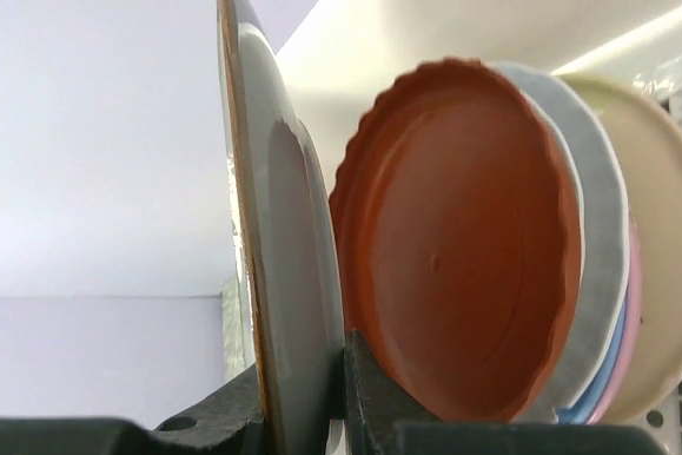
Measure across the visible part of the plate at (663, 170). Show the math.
Physical span ≈ 14.4 cm
Edge pixels: (630, 91), (666, 395)
Span in pixels = √((666 − 630)² + (395 − 91)²) = 306 px
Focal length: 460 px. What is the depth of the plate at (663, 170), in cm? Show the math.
Distance = focal length × physical span ÷ span in pixels = 460 × 14.4 ÷ 306 = 21.6 cm
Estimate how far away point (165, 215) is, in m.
0.619
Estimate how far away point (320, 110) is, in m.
0.328
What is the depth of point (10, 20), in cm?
29.0
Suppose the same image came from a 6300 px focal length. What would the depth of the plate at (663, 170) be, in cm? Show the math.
Distance = focal length × physical span ÷ span in pixels = 6300 × 14.4 ÷ 306 = 296.5 cm
